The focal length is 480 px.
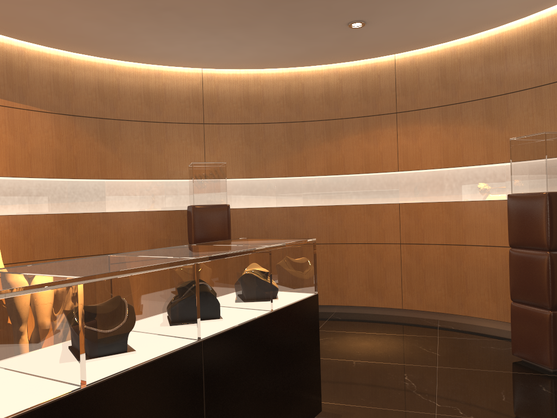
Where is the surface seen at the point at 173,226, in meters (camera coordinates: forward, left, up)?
(6.34, 1.38, -0.23)

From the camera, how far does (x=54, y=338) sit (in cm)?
154

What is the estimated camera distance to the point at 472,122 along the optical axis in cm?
555

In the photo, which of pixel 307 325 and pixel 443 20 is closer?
pixel 307 325

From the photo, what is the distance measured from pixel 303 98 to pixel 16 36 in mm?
3443

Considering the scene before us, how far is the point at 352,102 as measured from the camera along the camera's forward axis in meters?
6.38

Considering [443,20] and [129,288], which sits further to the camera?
[443,20]

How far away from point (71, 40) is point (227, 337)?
424 cm

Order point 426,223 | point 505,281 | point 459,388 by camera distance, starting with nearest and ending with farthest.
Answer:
point 459,388, point 505,281, point 426,223

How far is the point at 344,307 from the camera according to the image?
21.3 feet

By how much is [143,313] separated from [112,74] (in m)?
4.85

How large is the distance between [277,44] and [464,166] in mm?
2587

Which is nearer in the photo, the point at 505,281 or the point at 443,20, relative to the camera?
the point at 443,20

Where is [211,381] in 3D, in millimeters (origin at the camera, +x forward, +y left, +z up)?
(2226, 307, -794)

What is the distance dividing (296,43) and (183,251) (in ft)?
12.2

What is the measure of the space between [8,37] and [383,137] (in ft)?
14.6

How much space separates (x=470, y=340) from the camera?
5.01 metres

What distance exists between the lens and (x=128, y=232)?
6064 millimetres

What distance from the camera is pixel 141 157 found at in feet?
20.2

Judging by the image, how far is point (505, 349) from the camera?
15.4ft

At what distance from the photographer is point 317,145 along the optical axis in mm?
6519

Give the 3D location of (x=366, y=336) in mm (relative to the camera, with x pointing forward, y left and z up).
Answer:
(5300, -971, -1396)

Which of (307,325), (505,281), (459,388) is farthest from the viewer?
(505,281)
